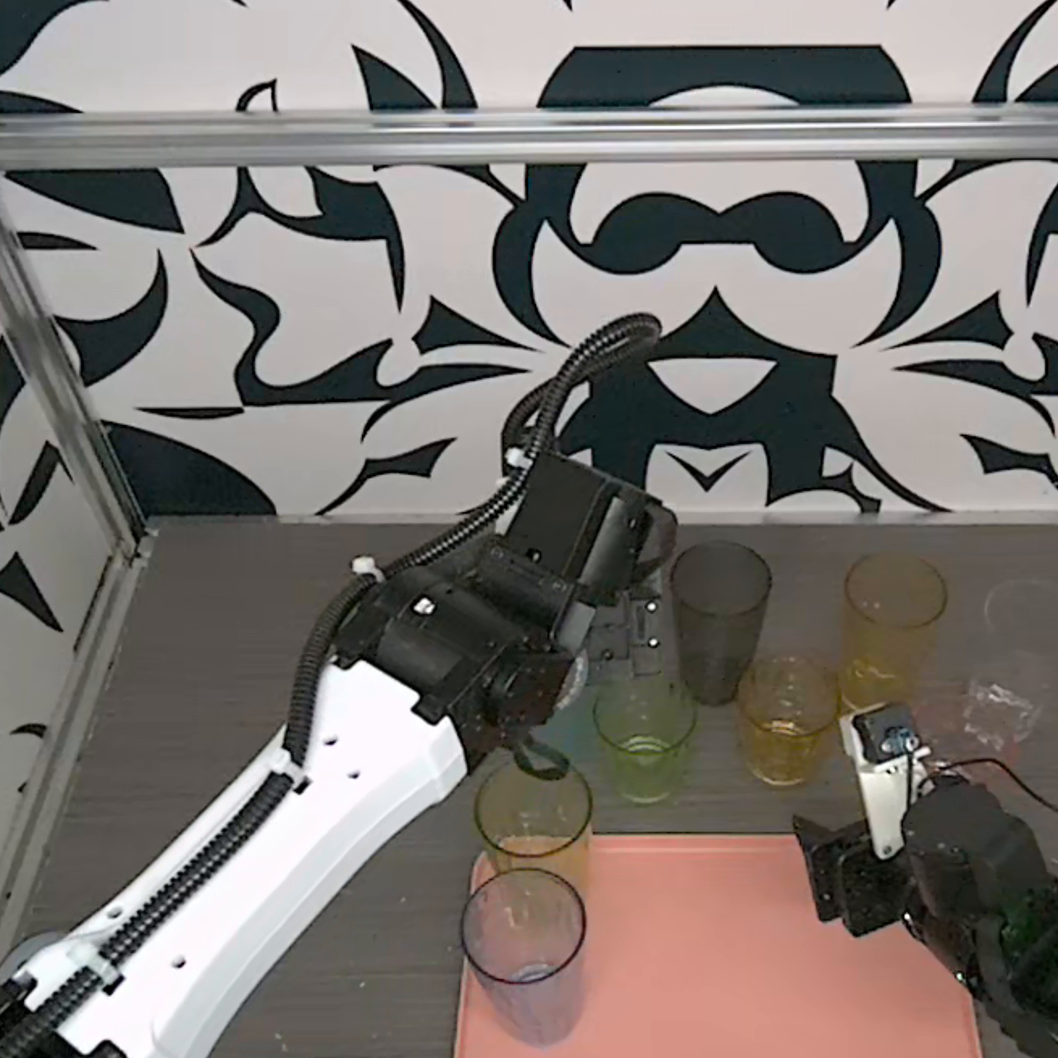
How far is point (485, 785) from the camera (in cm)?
87.3
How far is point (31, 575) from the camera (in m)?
1.13
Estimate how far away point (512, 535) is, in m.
0.58
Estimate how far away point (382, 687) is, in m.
0.51
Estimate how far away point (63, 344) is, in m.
1.12
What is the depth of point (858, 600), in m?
1.00
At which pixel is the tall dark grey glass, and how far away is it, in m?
(726, 585), 1.015 m
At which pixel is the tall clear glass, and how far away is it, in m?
(1029, 627), 0.981 m
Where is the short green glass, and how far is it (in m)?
(645, 735), 1.061 m
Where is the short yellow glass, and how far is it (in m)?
(784, 703), 1.046 m
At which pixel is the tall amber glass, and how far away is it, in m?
(892, 598), 1.002 m
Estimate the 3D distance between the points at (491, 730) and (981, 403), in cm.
81.2
